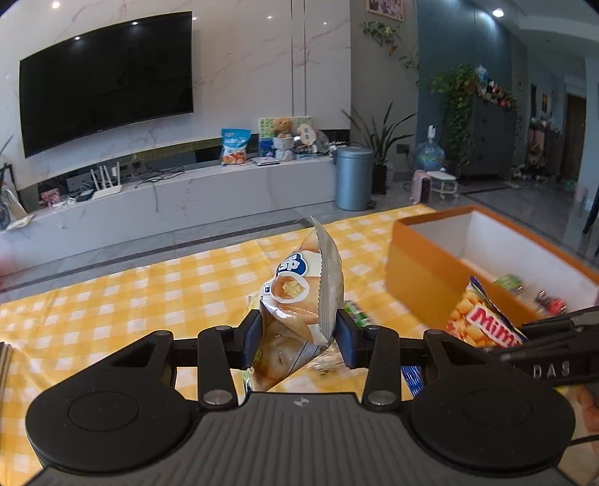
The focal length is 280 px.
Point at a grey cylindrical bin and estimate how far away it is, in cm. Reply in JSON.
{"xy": [354, 178], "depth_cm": 172.1}
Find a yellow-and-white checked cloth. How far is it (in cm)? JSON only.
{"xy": [131, 299], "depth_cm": 40.7}
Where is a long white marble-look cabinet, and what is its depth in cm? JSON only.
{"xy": [187, 198], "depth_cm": 153.9}
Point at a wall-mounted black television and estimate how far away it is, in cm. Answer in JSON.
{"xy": [105, 79], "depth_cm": 110.2}
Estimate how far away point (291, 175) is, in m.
1.747
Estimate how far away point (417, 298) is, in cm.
35.2
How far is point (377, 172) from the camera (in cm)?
205.1
